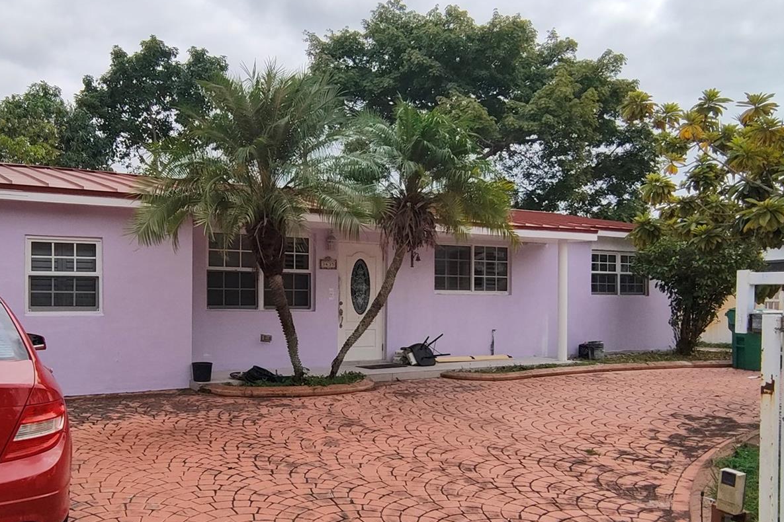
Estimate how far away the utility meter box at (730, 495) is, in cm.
296.9
